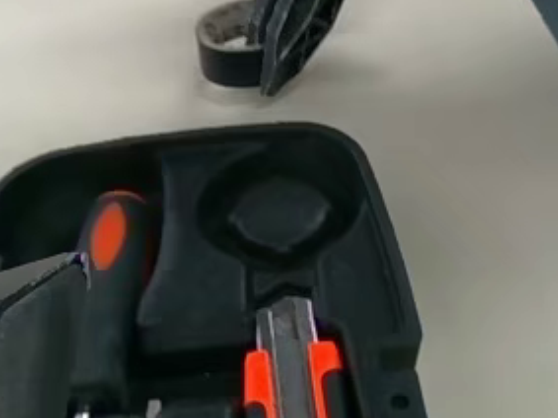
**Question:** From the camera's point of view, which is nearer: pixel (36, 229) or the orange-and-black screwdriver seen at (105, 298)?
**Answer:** The orange-and-black screwdriver seen at (105, 298).

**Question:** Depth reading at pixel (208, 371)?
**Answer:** 0.24 m.

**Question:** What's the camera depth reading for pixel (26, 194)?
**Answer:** 0.29 m.

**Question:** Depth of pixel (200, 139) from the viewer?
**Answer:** 0.29 m.

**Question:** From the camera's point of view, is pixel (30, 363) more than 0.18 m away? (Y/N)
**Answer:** N.

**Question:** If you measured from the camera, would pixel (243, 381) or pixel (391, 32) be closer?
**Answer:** Pixel (243, 381).

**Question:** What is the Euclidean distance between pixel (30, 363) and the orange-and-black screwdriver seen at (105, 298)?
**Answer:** 0.17 m.

